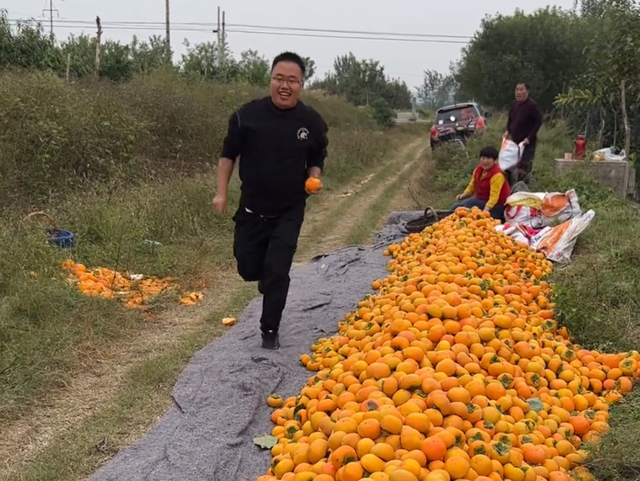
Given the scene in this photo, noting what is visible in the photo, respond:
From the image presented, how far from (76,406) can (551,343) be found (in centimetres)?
277

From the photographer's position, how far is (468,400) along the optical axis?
2814 millimetres

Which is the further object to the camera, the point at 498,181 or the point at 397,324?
the point at 498,181

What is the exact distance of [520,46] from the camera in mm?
26812

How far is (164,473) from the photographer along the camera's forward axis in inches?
119

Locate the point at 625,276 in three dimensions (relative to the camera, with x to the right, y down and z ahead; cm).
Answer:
(232, 27, 511)

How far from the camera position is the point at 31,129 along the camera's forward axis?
8.74 metres

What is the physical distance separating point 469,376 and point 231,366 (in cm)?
169

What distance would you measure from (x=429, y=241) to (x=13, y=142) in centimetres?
565

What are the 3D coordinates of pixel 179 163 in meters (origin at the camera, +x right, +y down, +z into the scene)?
(-2.54, -1.39, 12.17)

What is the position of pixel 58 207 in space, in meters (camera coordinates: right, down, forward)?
(-2.99, -0.38, 7.70)

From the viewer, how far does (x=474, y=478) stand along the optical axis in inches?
94.2

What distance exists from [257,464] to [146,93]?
10.5m

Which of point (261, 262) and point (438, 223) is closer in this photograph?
point (261, 262)

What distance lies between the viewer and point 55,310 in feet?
16.4

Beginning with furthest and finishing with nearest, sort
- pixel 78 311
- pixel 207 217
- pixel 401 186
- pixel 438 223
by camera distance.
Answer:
pixel 401 186, pixel 207 217, pixel 438 223, pixel 78 311

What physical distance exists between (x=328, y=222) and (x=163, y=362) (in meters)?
5.51

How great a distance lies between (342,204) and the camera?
11.3m

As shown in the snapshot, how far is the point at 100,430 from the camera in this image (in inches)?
141

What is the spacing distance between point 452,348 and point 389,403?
2.09 feet

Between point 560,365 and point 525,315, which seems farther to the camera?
point 525,315

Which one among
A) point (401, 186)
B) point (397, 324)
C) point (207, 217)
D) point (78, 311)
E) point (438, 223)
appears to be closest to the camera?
point (397, 324)

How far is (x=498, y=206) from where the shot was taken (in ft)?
24.3
